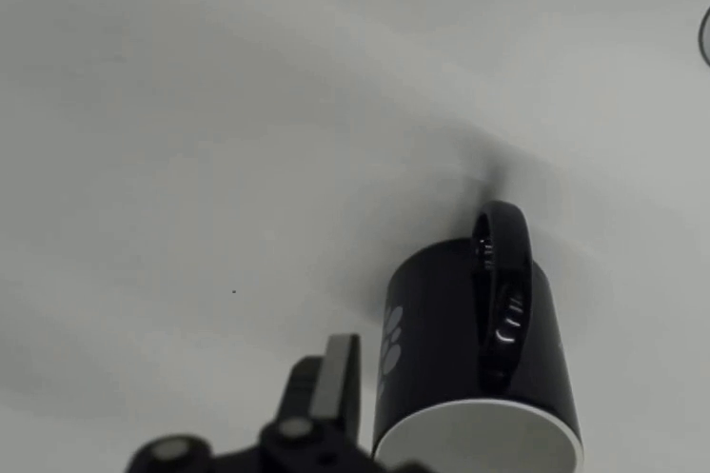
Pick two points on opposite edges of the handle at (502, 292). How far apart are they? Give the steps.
Real span ≈ 7.0 cm
Edges: (500, 202), (505, 382)
Span in pixels = sqrt((505 - 500)^2 + (382 - 202)^2) = 180 px
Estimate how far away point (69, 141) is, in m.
0.304
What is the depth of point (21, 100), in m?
0.292
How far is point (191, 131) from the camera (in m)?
0.300
